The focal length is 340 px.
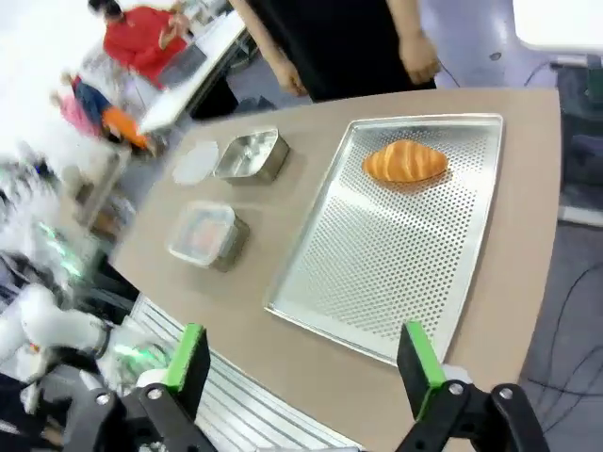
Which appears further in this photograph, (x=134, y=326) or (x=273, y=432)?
(x=134, y=326)

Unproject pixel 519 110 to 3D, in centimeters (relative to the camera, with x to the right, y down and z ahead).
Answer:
(35.5, -19.9, 45.2)

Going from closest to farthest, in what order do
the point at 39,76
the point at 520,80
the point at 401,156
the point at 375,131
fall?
the point at 401,156 → the point at 375,131 → the point at 520,80 → the point at 39,76

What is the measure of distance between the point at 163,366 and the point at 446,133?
90.7 cm

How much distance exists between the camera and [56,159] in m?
3.219

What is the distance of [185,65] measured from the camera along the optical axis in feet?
5.161

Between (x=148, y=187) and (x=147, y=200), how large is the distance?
280.2 cm

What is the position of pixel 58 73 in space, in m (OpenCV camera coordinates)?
(-2.773, -1.804, 2.868)

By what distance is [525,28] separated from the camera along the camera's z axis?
1.681 ft

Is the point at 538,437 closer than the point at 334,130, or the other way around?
the point at 538,437

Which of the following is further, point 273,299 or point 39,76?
point 39,76

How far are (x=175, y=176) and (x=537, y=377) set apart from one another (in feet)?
4.661

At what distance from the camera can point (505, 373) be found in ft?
1.046

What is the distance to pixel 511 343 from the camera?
0.330 m

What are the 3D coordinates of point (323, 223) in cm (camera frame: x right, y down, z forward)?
(3.7, -1.5, 58.8)

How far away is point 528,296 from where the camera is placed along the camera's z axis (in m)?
0.342

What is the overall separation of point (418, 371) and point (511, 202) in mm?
397

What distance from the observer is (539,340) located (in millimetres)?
958

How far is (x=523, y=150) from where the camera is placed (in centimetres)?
42.3

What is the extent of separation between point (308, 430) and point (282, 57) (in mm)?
850

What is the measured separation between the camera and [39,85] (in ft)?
9.042

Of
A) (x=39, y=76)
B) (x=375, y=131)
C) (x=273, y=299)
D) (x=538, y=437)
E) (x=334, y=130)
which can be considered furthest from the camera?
(x=39, y=76)

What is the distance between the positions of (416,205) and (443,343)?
211mm
